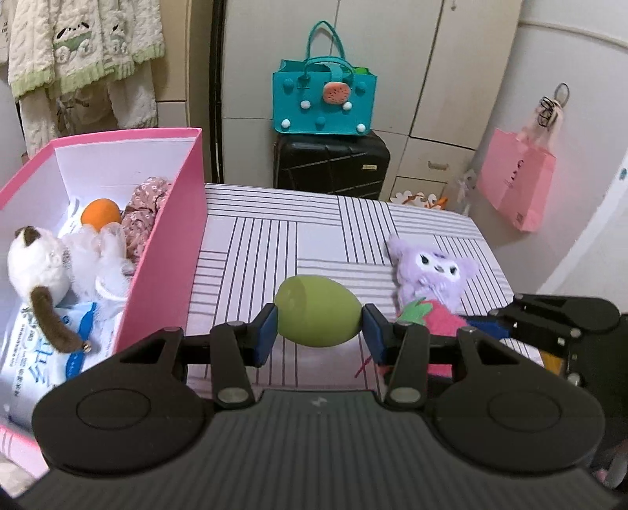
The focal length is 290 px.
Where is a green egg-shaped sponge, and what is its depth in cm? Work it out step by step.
Location: (319, 314)
Endpoints: (317, 275), (317, 346)
Apparent size = 346 - 275 = 71 px
True size ≈ 3.6 cm
Distance from the camera = focal length · true size / apparent size = 290 · 3.6 / 71 = 14.7 cm
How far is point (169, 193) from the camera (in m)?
0.169
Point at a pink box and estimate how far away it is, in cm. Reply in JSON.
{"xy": [99, 165], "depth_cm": 24.9}
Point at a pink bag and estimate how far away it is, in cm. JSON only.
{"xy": [517, 169], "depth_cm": 74.6}
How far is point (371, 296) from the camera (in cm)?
27.1
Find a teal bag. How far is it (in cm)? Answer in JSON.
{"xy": [319, 94], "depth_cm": 72.7}
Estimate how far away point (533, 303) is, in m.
0.151
